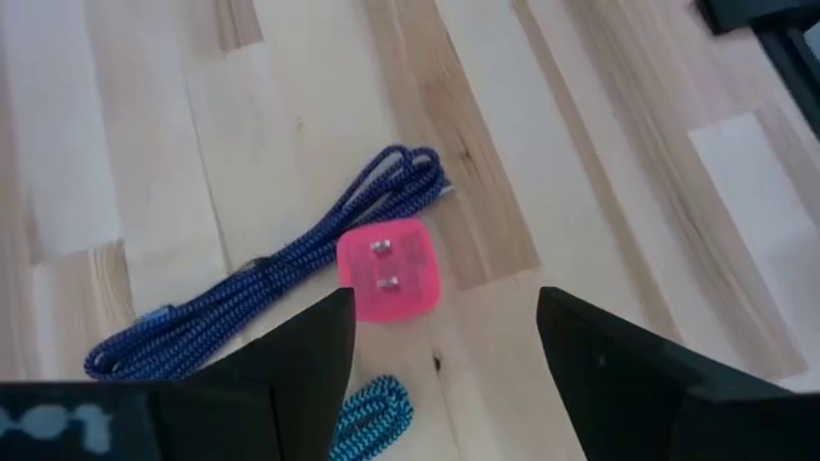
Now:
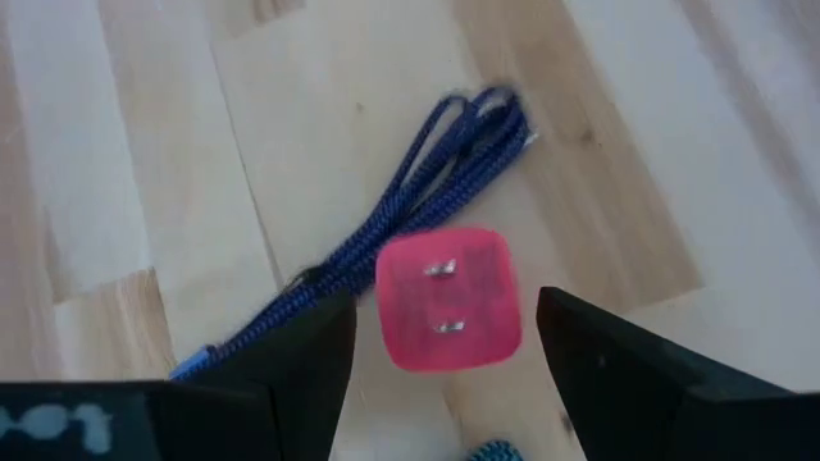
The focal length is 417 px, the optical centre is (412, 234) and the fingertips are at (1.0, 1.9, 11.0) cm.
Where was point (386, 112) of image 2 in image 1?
[323, 131]
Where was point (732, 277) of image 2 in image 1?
[560, 260]
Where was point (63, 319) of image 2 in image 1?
[38, 278]
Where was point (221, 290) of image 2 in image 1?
[178, 261]
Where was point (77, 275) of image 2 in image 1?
[53, 242]
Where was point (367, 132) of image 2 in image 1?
[308, 147]
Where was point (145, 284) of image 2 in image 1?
[113, 253]
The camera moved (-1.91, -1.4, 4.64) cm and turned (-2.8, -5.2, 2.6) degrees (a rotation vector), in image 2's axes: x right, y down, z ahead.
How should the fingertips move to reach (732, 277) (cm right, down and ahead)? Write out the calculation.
Match in image 1: (560, 260)
Lens distortion: small
Corrected for the turn = (560, 260) rotated by (2.8, 5.2, -2.6) degrees = (605, 232)
Parallax in x = 605 - 732 = -127 px
Pixels from centre = 605 - 412 = 193 px
Depth = (focal length * move right - pixels from centre * move ahead) / parallax = (417 * (-1.91) - 193 * 4.64) / (-127) = (-796.47 - 895.52) / (-127) = -1691.99 / (-127) = 13.3 cm
Right of the camera ~ 10.4 cm
Down from the camera ~ 1.4 cm
From the fingertips = (right, down, depth) - fingertips = (10.4, 1.4, 13.3) - (1.0, 1.9, 11.0) = (9.4, -0.5, 2.3) cm
If I closed now, would that point be between the fingertips? no
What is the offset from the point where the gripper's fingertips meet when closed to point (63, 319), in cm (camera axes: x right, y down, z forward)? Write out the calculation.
Match in image 1: (38, 278)
Lens distortion: small
Corrected for the turn = (38, 278) rotated by (2.8, 5.2, -2.6) degrees = (104, 270)
Parallax in y = 270 - 319 = -49 px
Pixels from centre = 270 - 234 = 36 px
Depth = (focal length * move down - pixels from centre * move ahead) / parallax = (417 * (-1.4) - 36 * 4.64) / (-49) = (-583.8 - 167.04) / (-49) = -750.84 / (-49) = 15.3 cm
Right of the camera ~ -13.0 cm
Down from the camera ~ 3.2 cm
From the fingertips = (right, down, depth) - fingertips = (-13.0, 3.2, 15.3) - (1.0, 1.9, 11.0) = (-14.0, 1.3, 4.3) cm
If I closed now, would that point be between the fingertips? no
